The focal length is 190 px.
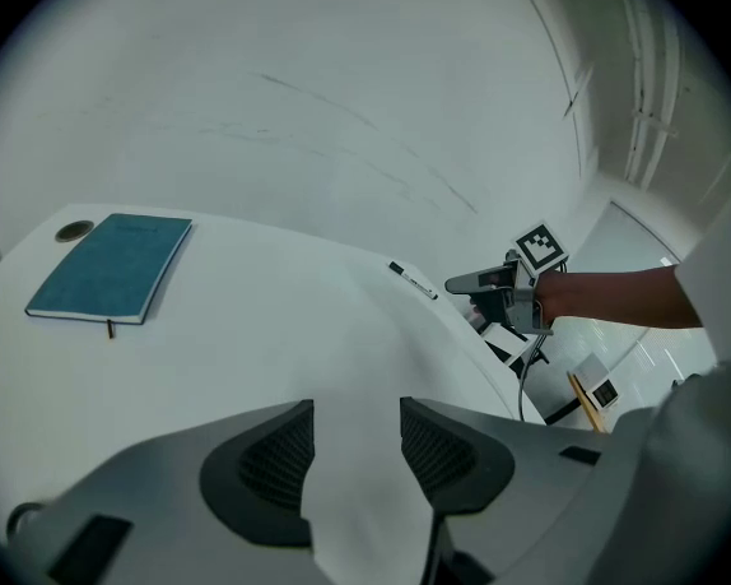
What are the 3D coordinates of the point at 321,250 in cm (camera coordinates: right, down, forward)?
(-9.0, -8.8, 38.7)

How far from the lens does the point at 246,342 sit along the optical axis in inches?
6.12

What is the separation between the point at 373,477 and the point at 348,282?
0.915 feet

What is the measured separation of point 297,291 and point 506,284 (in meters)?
0.310

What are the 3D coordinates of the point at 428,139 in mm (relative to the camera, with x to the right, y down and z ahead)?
(216, -523, 551)

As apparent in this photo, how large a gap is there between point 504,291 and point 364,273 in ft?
0.852

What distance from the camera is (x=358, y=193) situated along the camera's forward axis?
0.588m

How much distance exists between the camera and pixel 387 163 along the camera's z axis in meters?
0.563

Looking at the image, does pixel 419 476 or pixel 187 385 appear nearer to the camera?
pixel 419 476

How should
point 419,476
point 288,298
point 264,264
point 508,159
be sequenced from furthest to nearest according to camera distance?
point 508,159 > point 264,264 > point 288,298 > point 419,476

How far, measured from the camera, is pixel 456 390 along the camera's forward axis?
24.3cm

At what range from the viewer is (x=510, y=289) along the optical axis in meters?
0.261

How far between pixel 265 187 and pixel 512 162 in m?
1.107

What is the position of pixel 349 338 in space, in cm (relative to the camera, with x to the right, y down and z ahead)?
(-1.9, 5.6, 22.7)

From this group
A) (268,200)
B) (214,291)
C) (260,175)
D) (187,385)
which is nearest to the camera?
(187,385)

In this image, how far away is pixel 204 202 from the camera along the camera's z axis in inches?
15.69

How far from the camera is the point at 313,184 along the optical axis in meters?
0.514

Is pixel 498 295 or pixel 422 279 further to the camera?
pixel 422 279

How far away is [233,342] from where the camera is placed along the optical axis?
148 millimetres

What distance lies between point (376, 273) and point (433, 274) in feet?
2.283

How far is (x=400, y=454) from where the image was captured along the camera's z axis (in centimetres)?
13.7

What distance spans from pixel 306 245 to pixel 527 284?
388 mm

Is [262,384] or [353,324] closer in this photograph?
[262,384]
